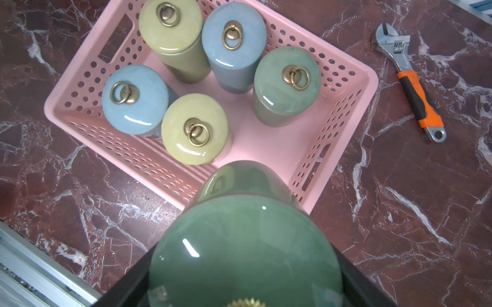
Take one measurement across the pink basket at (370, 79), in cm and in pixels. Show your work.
Actual size ≈ 34.3 cm
Edge pixels: (91, 30), (332, 172)
Size in the image = √((332 - 91)² + (172 - 30)²) = 280 px
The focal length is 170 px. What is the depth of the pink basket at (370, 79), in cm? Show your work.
Depth = focal length · actual size / size in the image = 170 · 34.3 / 280 = 20.8 cm
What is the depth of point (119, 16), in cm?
23.0
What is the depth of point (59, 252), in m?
0.284
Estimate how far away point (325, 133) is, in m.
0.249
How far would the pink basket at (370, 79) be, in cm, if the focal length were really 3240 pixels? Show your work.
Depth = focal length · actual size / size in the image = 3240 · 34.3 / 280 = 396.9 cm
